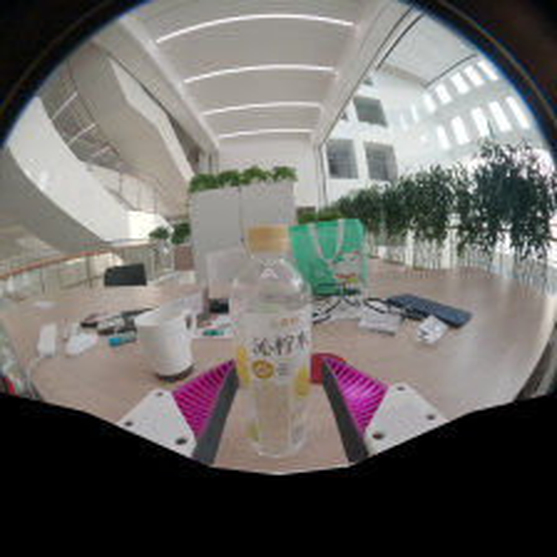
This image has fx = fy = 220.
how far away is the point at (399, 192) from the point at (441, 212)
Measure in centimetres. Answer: 98.2 centimetres
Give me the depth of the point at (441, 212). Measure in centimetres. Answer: 207.2 centimetres
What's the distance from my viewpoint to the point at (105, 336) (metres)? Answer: 0.442 metres
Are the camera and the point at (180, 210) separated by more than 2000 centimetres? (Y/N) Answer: N
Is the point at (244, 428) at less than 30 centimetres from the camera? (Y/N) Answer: Y
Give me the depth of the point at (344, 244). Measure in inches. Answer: 27.2 inches
